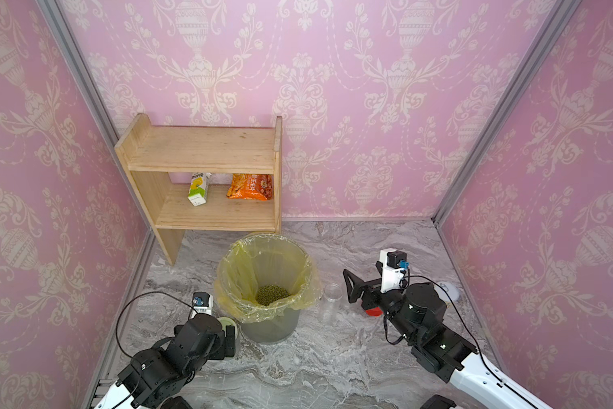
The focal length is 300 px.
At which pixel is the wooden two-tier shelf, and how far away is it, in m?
(165, 206), 0.979 m
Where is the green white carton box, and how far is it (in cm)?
(197, 194), 94.2 cm
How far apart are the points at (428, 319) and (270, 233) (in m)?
0.44
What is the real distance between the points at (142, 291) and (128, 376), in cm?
60.1
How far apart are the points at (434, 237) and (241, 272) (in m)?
0.80
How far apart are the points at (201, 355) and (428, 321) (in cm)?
41.5
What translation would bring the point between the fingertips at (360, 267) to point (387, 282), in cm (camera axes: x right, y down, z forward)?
2.9, 2.5, -10.4
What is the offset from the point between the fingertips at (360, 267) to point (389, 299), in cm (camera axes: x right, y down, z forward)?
3.3, 6.1, -10.2
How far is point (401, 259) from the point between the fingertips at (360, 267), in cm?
14.2
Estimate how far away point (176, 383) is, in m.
0.50
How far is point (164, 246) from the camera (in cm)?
100.1
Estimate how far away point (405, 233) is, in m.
1.19
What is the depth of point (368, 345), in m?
0.90
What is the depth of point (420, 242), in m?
1.15
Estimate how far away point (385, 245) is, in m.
1.15
